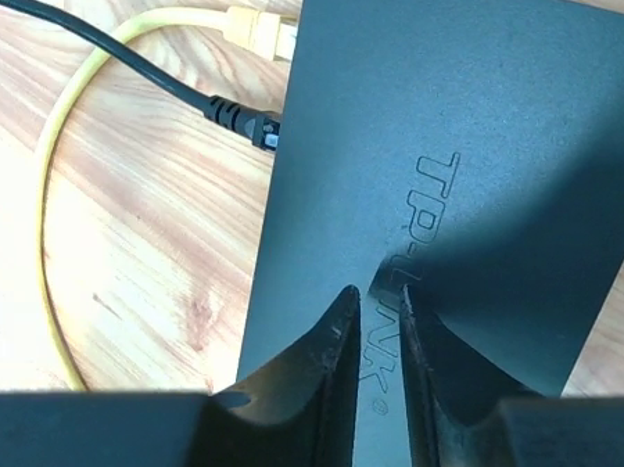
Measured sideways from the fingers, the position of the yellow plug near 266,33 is 0.034 m to the left.
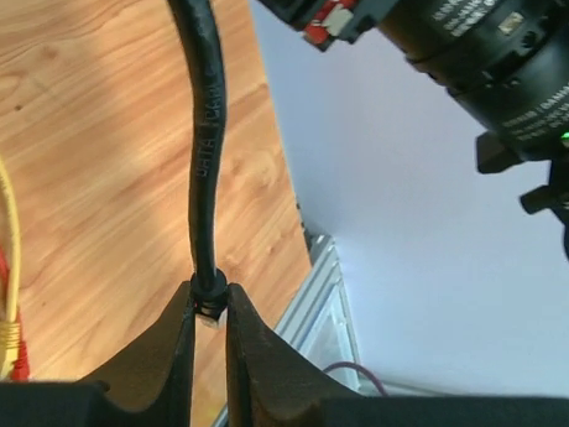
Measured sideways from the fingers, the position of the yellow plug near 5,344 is 0.122 m to the left.
